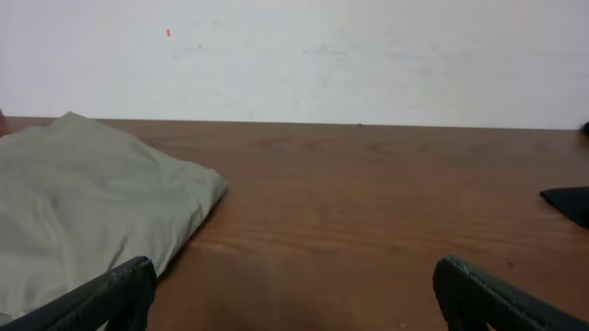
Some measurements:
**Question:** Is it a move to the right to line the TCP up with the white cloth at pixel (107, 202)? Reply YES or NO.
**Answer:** NO

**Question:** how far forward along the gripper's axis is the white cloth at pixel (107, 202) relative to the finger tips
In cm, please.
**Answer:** 15.8 cm

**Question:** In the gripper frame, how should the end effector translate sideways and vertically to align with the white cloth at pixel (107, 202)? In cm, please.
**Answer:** 17.3 cm left, 7.8 cm down

